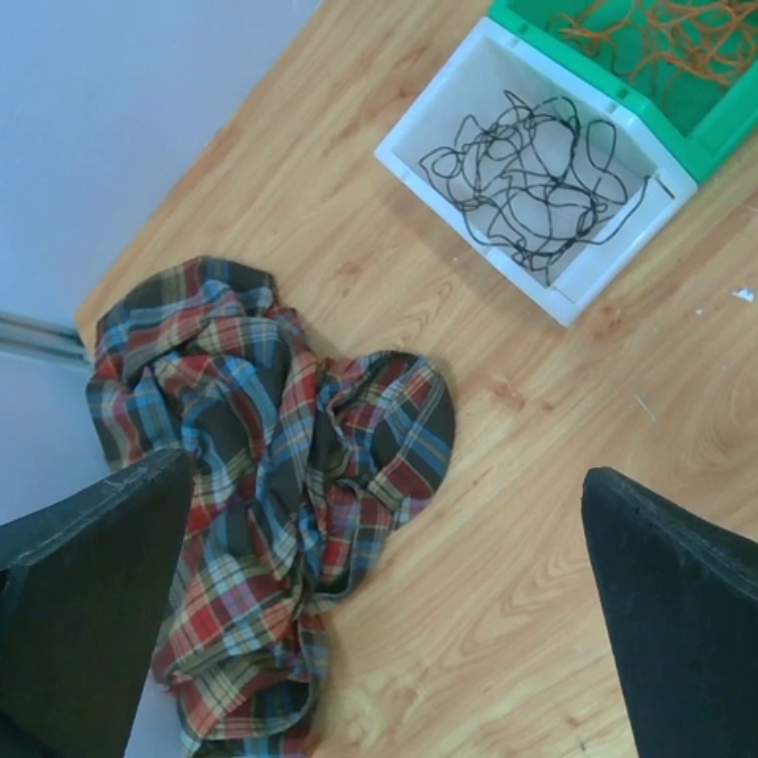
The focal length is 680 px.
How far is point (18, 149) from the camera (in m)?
0.59
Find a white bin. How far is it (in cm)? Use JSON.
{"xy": [495, 67], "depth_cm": 47.7}
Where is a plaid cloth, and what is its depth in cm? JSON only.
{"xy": [318, 435], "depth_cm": 50.7}
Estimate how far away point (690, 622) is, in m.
0.09
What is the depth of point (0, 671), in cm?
7.8
